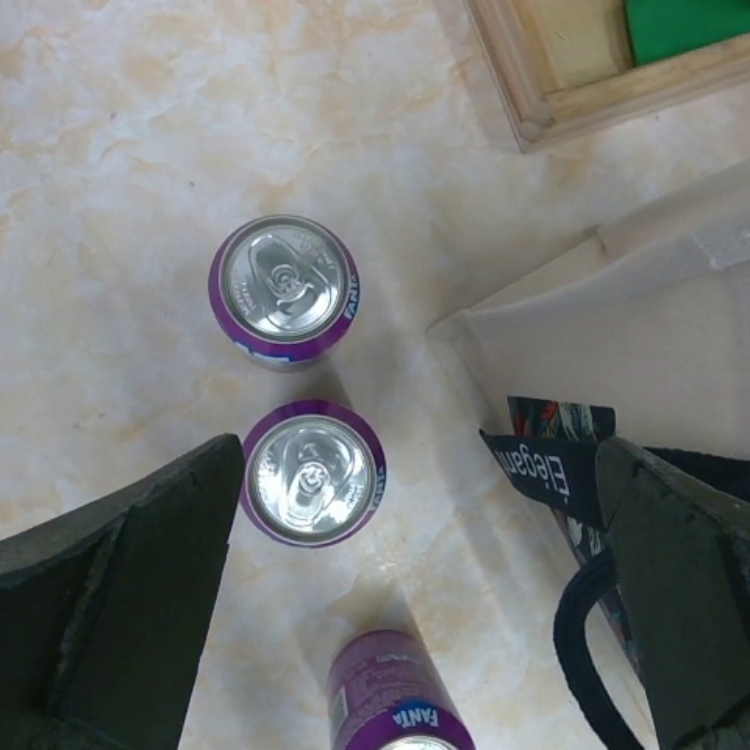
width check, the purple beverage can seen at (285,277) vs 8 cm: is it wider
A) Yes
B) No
B
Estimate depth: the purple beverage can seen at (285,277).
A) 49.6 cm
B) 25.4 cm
B
